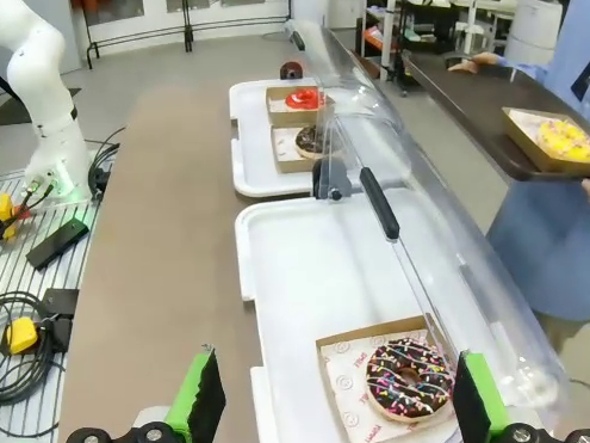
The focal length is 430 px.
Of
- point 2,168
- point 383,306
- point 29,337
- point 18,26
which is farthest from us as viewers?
point 2,168

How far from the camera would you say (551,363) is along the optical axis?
0.980ft

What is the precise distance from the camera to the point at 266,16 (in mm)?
4023

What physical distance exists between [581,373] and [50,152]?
183.4 cm

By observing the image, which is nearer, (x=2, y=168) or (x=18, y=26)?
(x=18, y=26)

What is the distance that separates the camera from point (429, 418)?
391 mm

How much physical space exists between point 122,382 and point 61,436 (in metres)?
0.104

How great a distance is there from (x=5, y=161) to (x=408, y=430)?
3196 mm

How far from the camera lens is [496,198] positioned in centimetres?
206.5

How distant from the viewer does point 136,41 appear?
3.966 meters

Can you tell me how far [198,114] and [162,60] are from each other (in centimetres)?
315.2

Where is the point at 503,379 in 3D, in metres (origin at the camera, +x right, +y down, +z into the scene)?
(0.152, 0.115, 0.275)

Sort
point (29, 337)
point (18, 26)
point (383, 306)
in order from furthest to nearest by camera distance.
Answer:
point (18, 26) > point (29, 337) > point (383, 306)

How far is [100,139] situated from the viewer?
8.654 ft

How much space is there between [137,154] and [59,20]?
12.097 feet

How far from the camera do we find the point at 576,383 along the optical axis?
124.7 cm

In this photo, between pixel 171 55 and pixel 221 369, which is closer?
pixel 221 369

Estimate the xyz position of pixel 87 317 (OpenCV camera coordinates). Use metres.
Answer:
(-0.287, 0.128, 0.537)

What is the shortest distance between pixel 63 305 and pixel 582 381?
163.4 cm

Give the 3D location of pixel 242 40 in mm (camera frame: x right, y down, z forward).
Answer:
(-532, -1797, 4009)

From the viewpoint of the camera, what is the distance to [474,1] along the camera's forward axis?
9.166 ft

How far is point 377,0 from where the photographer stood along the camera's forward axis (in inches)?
136.90

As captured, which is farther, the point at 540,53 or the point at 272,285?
the point at 540,53
